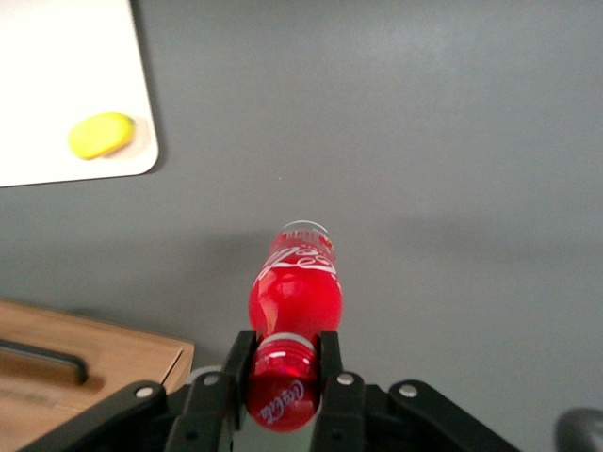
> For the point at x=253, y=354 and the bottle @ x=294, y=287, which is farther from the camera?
The bottle @ x=294, y=287.
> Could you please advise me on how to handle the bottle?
Please grip it firmly but gently so that it isn't crushed or dropped.
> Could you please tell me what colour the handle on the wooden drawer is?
It is black.
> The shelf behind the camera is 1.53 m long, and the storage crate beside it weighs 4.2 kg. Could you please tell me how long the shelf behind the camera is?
It is 1.53 m long.
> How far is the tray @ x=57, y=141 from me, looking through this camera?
472 mm.
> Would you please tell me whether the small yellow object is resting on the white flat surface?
Yes, the yellow object is resting on the white surface.
